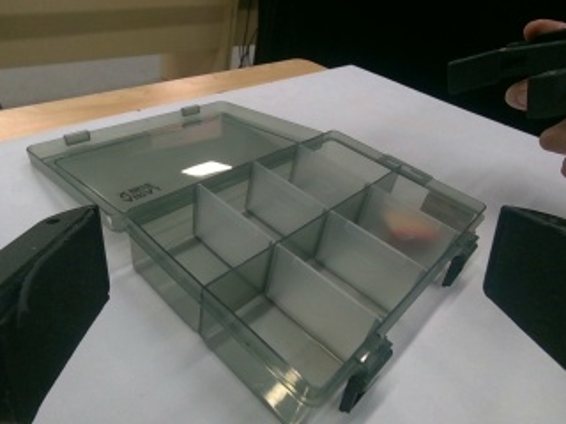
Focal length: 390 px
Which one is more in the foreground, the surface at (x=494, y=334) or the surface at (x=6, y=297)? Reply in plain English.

the surface at (x=6, y=297)

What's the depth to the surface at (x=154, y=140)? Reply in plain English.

I'd estimate 33.6 centimetres.

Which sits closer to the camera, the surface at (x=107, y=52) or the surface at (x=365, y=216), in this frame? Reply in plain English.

It looks like the surface at (x=365, y=216) is nearer.

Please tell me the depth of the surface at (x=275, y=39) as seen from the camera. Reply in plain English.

Roughly 149.4 centimetres from the viewpoint.

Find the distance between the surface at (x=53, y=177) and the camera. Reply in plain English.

Maybe 26.1 centimetres.

